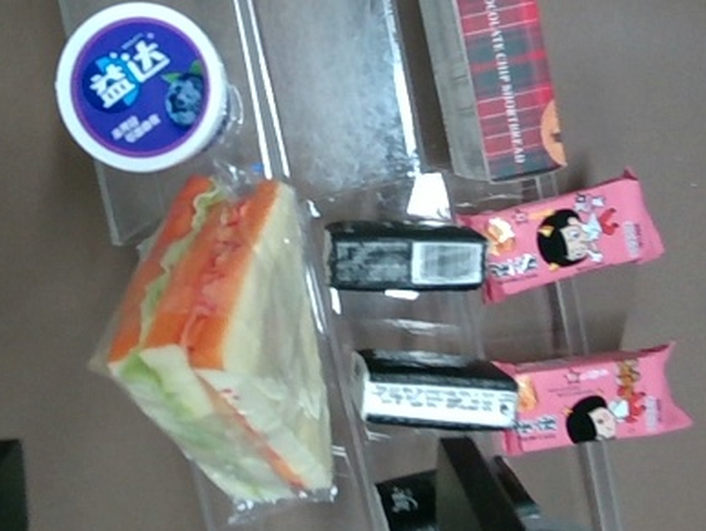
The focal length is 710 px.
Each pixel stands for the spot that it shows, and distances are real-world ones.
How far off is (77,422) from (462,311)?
0.27m

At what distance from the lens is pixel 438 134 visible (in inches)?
18.07

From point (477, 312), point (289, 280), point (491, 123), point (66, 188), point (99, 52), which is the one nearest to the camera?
point (99, 52)

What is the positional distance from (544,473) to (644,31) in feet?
1.02

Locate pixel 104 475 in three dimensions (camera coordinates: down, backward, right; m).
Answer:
(0.143, -0.476, -0.169)

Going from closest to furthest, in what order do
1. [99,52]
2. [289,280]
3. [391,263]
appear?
[99,52] → [289,280] → [391,263]

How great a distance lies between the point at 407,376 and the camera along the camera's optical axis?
1.132ft

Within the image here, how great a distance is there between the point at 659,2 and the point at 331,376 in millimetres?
338

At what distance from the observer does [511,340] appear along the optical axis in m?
0.50

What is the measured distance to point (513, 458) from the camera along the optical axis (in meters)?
0.51

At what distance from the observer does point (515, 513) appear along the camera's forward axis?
115mm

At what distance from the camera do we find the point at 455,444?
13.6 cm

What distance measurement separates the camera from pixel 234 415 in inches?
9.27

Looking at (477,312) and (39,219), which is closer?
(39,219)

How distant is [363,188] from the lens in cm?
45.9

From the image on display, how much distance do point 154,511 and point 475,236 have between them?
0.30m

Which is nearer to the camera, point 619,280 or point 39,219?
point 39,219

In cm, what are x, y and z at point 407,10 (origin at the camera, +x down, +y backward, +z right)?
(-16.2, -43.8, 3.5)

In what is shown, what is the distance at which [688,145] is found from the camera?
0.50 m

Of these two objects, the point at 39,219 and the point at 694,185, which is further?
the point at 694,185

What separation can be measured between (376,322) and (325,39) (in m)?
0.19

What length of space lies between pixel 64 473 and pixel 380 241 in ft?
0.97

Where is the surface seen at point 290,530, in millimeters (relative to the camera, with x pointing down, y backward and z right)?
(179, -492, -43)
